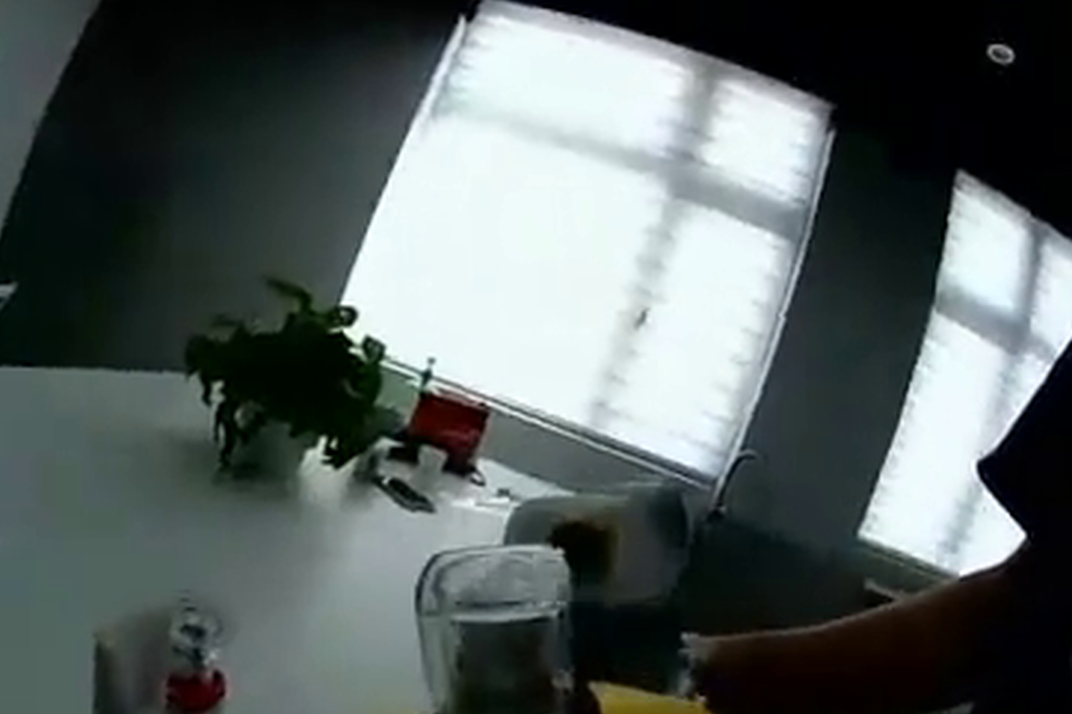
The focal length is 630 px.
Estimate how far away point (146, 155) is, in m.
2.755
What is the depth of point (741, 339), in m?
2.442
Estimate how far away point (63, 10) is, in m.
2.013
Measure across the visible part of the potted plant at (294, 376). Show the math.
Real size ~ 34.4 cm
Endpoints: (196, 376), (380, 376)
Apparent size = 380 - 196 = 184 px
